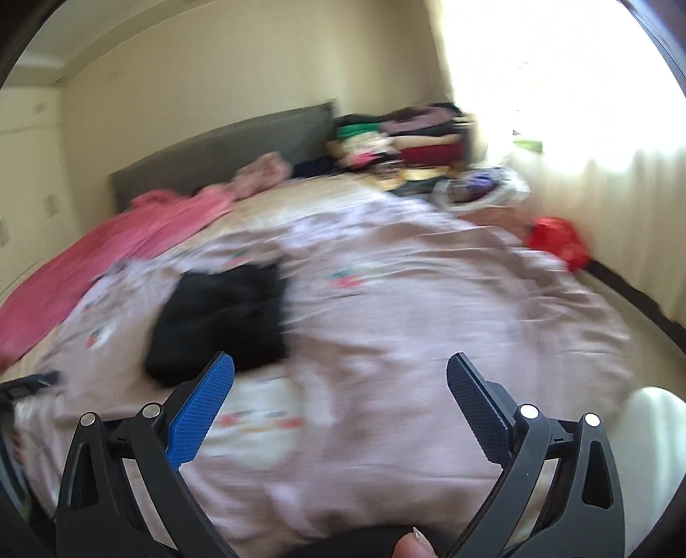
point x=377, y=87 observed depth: 2.05 meters
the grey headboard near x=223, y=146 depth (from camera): 1.83 meters
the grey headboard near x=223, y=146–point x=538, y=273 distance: 2.27 meters
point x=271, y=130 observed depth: 1.87 meters
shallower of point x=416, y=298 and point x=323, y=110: point x=416, y=298
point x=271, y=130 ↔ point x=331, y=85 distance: 0.76 meters
